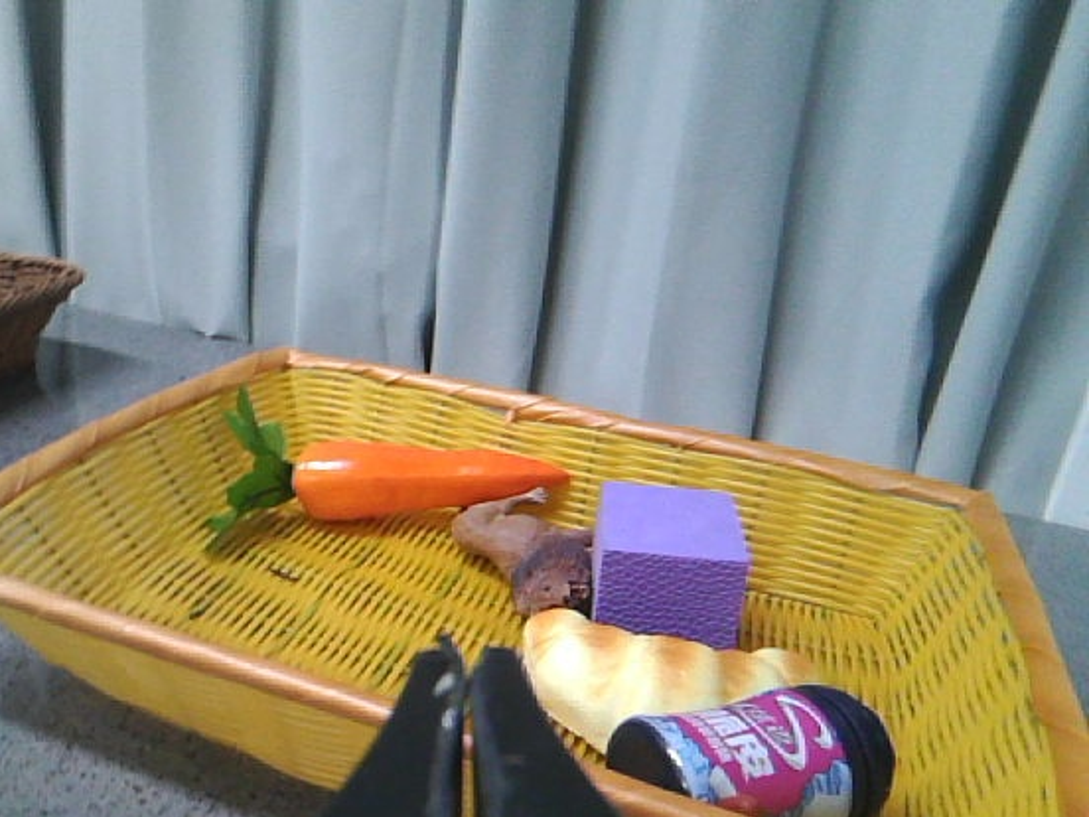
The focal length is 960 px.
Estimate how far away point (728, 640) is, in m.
0.399
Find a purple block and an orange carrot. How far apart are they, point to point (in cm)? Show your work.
Purple block: pixel (669, 543), depth ≈ 39.5 cm
Orange carrot: pixel (336, 478), depth ≈ 48.1 cm
Difference across the image ≈ 15.0 cm
Depth difference = 48.1 − 39.5 = 8.6 cm
Distance = √(difference across the image² + depth difference²) = √(15.0² + 8.6²) = 17.3 cm
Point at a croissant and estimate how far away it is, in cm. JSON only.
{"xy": [600, 675], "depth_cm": 35.3}
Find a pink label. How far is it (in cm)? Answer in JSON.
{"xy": [766, 758], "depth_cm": 29.4}
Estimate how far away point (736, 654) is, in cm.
36.5
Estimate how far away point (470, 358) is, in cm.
71.6
